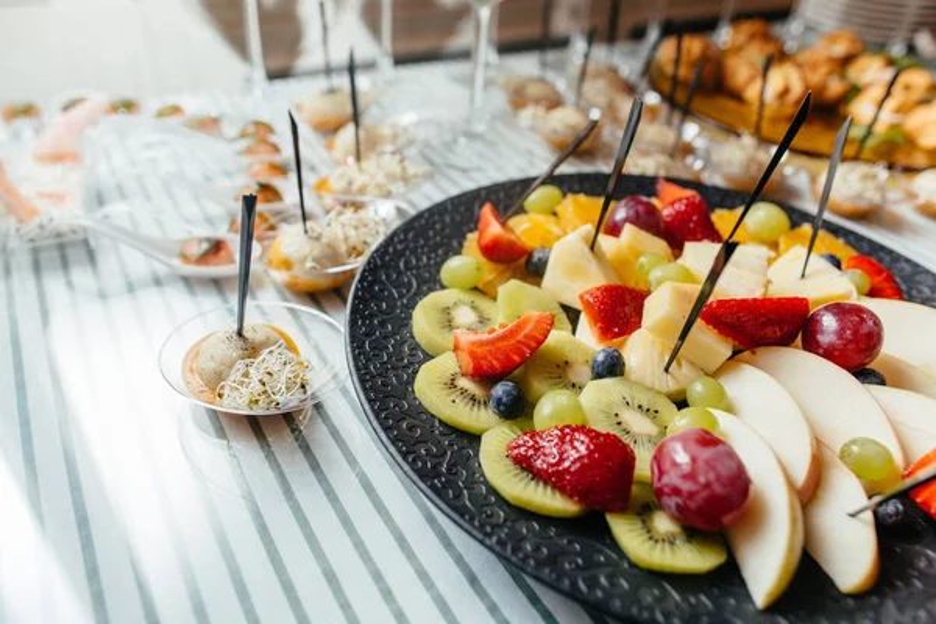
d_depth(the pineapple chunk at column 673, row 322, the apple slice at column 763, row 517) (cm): 6.5
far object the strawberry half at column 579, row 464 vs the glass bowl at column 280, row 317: glass bowl
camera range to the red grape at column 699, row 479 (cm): 33.1
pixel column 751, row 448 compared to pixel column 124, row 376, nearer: pixel column 751, row 448
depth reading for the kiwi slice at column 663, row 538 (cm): 34.2
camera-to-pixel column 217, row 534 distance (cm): 37.0
